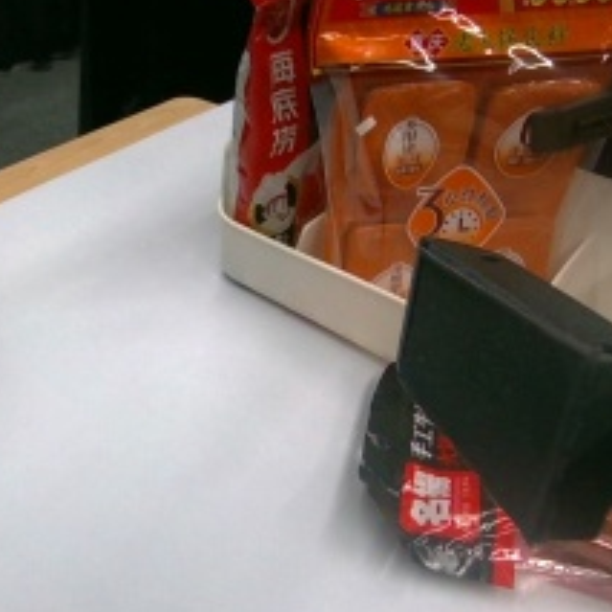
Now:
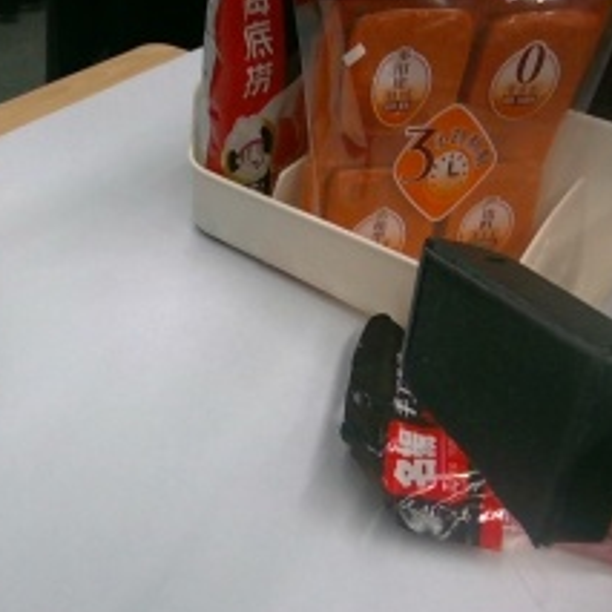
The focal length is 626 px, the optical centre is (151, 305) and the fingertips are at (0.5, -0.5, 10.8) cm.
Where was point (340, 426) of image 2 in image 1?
[358, 465]
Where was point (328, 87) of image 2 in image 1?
[343, 153]
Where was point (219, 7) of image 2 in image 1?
[248, 76]
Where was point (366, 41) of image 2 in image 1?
[376, 113]
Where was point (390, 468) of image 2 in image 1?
[406, 507]
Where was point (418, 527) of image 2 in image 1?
[434, 565]
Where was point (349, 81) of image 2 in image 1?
[362, 148]
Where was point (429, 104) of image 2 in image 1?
[438, 167]
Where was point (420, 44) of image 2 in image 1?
[426, 114]
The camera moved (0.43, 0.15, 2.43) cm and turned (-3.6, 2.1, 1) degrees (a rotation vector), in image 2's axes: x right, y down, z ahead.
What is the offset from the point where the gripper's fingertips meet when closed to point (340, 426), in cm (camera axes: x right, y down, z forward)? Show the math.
In image 1: (358, 465)
Lens distortion: small
Corrected for the turn = (358, 465) rotated by (3.6, -2.1, -1) degrees = (333, 419)
Disparity in x = 333 - 340 = -7 px, too small to triangulate
Depth ≈ 27.1 cm
Right of the camera = (x - centre x) · depth / focal length = (340 - 151) · 27.1 / 626 = 8.2 cm
Down from the camera = (y - centre y) · depth / focal length = (426 - 305) · 27.1 / 626 = 5.2 cm
From the fingertips = (right, down, depth) - fingertips = (8.2, 5.2, 27.1) - (0.5, -0.5, 10.8) = (7.7, 5.7, 16.3) cm
Between the fingers? no
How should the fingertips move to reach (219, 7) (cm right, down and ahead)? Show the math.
In image 1: (248, 76)
Lens distortion: small, but the parallax is too slight for a reliable depth
Depth ≈ 30.4 cm
Right of the camera = (x - centre x) · depth / focal length = (219 - 151) · 30.4 / 626 = 3.3 cm
Down from the camera = (y - centre y) · depth / focal length = (7 - 305) · 30.4 / 626 = -14.5 cm
From the fingertips = (right, down, depth) - fingertips = (3.3, -14.5, 30.4) - (0.5, -0.5, 10.8) = (2.8, -14.0, 19.6) cm
Between the fingers? no
